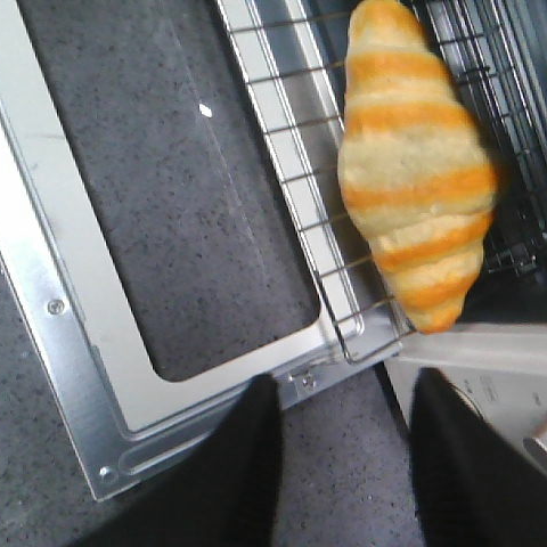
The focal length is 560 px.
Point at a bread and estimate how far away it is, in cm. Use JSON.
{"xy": [419, 177], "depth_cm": 22.9}
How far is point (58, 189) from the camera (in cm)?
24.1
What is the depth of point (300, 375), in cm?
28.1
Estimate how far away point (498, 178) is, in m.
0.24
